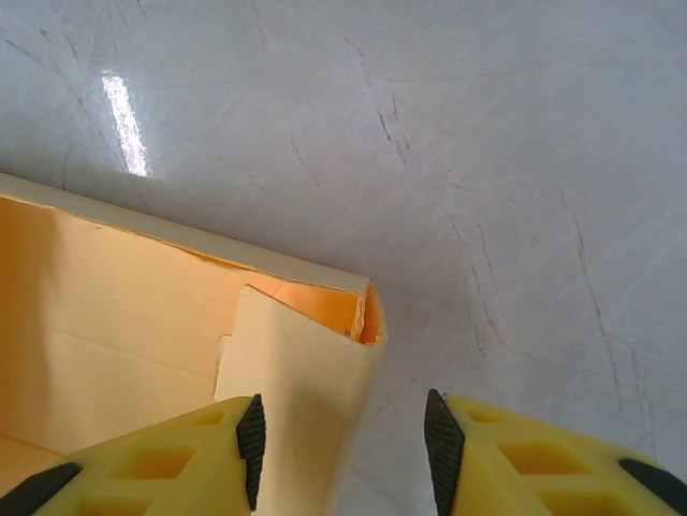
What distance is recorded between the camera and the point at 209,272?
0.137m

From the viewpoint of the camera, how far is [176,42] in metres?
0.126

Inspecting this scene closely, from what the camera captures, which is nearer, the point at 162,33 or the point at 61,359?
the point at 162,33

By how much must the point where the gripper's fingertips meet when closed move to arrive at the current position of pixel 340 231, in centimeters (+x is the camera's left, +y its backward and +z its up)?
(0.1, -3.9, 4.4)

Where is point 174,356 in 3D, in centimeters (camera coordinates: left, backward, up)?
(5.7, -14.5, -3.3)

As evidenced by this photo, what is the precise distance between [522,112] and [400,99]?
0.113ft

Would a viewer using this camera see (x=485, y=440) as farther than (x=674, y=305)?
No

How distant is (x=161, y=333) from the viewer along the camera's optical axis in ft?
0.472

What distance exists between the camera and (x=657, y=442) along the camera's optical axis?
133 mm

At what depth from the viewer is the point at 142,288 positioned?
0.463 feet

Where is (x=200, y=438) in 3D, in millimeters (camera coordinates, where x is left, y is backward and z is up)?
(24, -72, -30)

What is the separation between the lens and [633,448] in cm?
13.4

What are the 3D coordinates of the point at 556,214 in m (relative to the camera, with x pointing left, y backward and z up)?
(-0.064, -0.123, 0.013)

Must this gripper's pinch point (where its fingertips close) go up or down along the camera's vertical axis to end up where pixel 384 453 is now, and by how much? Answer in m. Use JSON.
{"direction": "down", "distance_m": 0.031}

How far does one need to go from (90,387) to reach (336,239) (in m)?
0.105

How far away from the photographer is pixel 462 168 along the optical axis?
12.4 centimetres

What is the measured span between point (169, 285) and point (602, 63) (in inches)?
5.71

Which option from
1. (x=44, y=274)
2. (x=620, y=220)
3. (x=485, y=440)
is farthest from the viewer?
(x=44, y=274)

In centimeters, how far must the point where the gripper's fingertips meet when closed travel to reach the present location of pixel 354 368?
1.2

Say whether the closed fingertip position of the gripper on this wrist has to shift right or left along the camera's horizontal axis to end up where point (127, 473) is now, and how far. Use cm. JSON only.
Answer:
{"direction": "left", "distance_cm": 3.4}

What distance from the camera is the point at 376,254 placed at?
13.2cm

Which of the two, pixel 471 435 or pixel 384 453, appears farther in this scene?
pixel 384 453

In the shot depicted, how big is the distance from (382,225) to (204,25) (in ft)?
0.262

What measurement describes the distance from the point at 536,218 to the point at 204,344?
0.371 ft

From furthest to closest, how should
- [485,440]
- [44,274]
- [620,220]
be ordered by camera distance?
1. [44,274]
2. [620,220]
3. [485,440]

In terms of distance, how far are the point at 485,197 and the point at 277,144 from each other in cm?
6.5

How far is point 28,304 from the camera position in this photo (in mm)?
148
